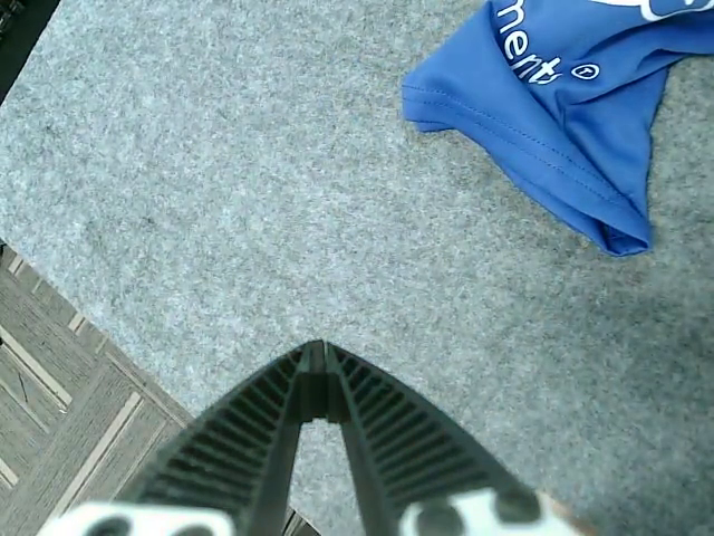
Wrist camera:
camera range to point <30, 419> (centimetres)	113.8
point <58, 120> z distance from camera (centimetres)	34.8
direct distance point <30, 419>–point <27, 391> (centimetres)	6.3
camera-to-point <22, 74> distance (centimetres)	36.1
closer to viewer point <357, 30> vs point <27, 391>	point <357, 30>
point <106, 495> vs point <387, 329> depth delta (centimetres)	80.2
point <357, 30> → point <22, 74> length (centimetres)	24.9
